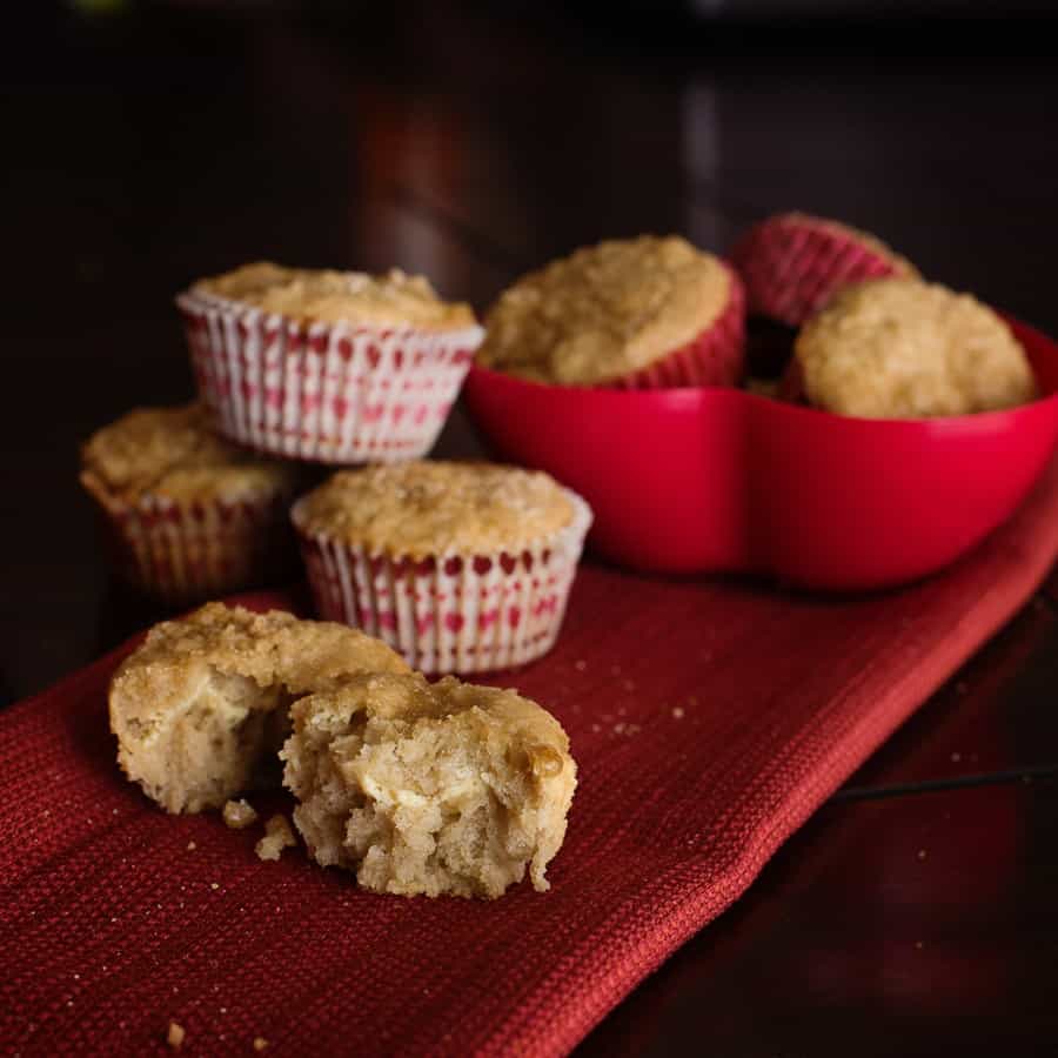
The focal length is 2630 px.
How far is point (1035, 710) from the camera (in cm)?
59.1
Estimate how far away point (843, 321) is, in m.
0.639
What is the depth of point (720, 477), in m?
0.644
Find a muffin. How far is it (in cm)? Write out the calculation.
Position in the image: (327, 361)
Opposite edges: (188, 342), (463, 375)
Size in the image = sqrt((463 - 188)^2 + (375 - 342)^2) = 277 px
Real size ≈ 6.7 cm
Depth = focal length * real size / size in the image = 2630 * 6.7 / 277 = 63.6 cm
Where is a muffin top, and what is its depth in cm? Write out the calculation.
Position in the image: (435, 508)
Opposite edges: (296, 510), (571, 506)
Size in the image = sqrt((571 - 296)^2 + (510 - 506)^2) = 275 px
Real size ≈ 6.3 cm
Depth = focal length * real size / size in the image = 2630 * 6.3 / 275 = 60.3 cm
